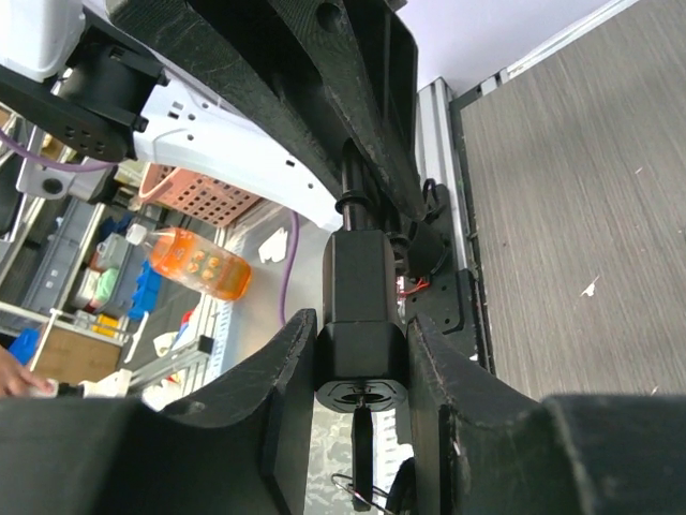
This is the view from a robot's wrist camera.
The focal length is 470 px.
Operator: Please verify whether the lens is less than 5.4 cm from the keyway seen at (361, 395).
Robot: no
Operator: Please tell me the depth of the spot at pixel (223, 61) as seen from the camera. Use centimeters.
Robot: 15.4
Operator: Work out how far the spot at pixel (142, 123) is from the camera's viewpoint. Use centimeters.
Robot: 39.0
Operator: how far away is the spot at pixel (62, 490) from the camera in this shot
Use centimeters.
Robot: 3.4
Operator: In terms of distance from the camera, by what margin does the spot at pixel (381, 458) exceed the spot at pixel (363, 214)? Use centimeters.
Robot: 30.5
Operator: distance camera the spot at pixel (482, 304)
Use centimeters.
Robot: 47.2
